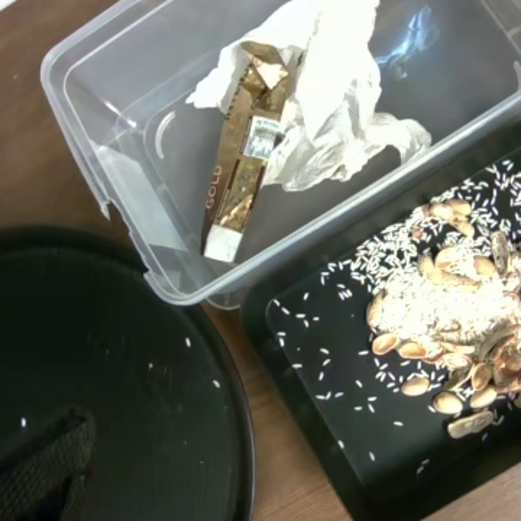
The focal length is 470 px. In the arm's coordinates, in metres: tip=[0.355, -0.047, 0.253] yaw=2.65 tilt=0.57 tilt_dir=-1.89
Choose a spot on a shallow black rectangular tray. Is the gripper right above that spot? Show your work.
Shallow black rectangular tray: pixel (423, 469)
Spot straight below the gripper: (354, 352)
Error right in the picture ≈ 0.049 m
Error up in the picture ≈ -0.083 m
Picture right, in the arm's axes = (cos(yaw), sin(yaw)) = (cos(2.65), sin(2.65)) = (-0.882, 0.472)
Picture up, in the arm's axes = (-sin(yaw), cos(yaw)) = (-0.472, -0.882)
Move = error right × picture right + error up × picture up = 0.049 × (-0.882, 0.472) + (-0.083) × (-0.472, -0.882) = (-0.004, 0.096) m
Target = tip + move = (0.355, -0.047) + (-0.004, 0.096) = (0.351, 0.049) m
Distance to move = √((-0.004)² + 0.096²) = 0.096 m
Lined up (within 0.02 m)? 0.096 ≥ 0.02, so no
